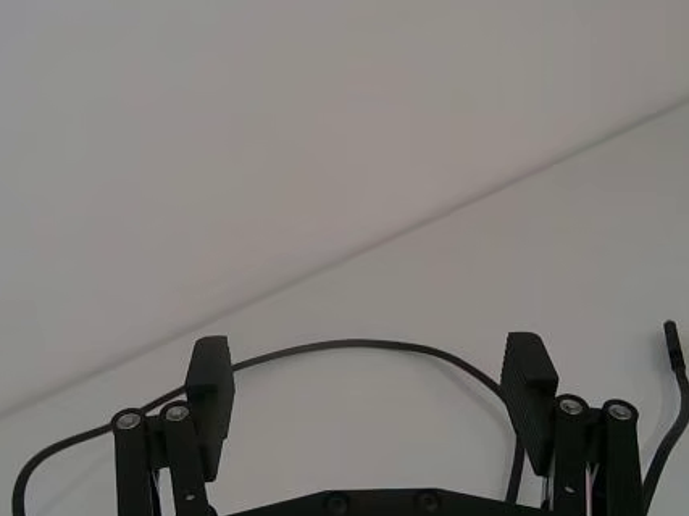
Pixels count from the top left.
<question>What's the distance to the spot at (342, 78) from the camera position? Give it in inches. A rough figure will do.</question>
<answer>19 inches</answer>
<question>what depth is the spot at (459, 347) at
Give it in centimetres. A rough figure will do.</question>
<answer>42 centimetres</answer>
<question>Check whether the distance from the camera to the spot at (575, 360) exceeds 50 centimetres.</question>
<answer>no</answer>
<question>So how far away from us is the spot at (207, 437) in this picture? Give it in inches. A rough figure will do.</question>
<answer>6 inches</answer>
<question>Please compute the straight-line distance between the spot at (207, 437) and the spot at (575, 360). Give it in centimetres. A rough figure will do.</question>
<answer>30 centimetres</answer>
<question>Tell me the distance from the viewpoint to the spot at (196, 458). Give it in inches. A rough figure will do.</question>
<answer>5 inches</answer>
